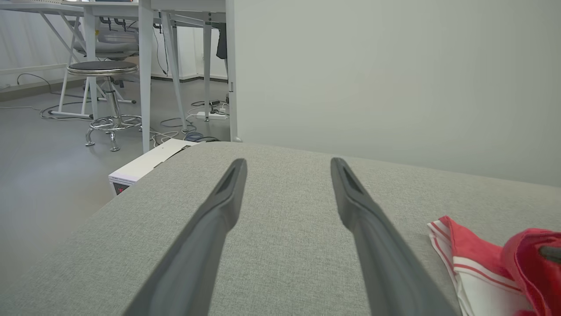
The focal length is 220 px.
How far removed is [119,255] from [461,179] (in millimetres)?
627

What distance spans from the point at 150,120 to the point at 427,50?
5.959ft

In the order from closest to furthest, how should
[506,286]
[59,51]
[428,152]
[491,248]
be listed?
1. [506,286]
2. [491,248]
3. [428,152]
4. [59,51]

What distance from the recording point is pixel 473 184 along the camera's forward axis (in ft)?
1.42

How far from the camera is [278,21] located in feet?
2.10

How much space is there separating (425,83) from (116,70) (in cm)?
140.0

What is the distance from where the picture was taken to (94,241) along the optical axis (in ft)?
0.89

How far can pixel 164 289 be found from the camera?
0.05 m

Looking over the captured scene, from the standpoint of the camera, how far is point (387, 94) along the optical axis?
647 millimetres

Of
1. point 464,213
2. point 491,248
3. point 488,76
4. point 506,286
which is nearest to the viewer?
point 506,286

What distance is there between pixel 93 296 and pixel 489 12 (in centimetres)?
91.9

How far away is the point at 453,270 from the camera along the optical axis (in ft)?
0.76

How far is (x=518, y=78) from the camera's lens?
1.769ft

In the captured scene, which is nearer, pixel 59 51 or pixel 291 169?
pixel 291 169

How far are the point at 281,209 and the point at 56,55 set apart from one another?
336.5 cm

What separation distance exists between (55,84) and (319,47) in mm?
3247

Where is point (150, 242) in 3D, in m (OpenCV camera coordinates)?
(-0.168, 0.119, 0.270)

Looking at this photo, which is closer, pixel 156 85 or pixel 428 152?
pixel 428 152

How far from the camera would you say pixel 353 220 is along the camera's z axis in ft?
0.26

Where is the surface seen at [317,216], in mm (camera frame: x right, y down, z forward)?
(55, 98, 318)

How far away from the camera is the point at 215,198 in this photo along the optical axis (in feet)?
0.27

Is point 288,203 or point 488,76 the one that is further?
point 488,76

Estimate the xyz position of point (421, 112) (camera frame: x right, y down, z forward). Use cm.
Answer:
(43.0, -11.5, 64.1)
